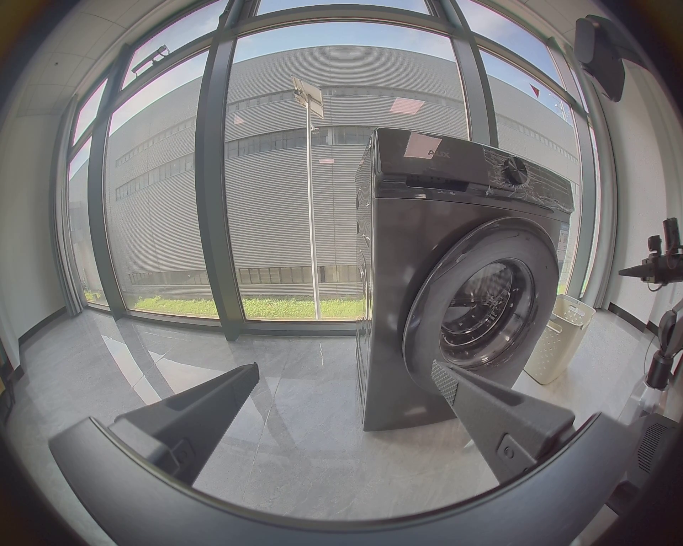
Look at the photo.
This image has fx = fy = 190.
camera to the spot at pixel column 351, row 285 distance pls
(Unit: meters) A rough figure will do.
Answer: 1.03 meters.
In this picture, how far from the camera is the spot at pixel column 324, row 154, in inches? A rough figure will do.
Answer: 32 inches.
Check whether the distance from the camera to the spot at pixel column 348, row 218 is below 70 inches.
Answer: Yes.
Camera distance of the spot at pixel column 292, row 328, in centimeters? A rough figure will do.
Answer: 105 centimeters.
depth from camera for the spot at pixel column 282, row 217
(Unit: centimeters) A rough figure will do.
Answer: 92 centimeters.
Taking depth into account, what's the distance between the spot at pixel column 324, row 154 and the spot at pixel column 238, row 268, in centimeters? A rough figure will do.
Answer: 79 centimeters.
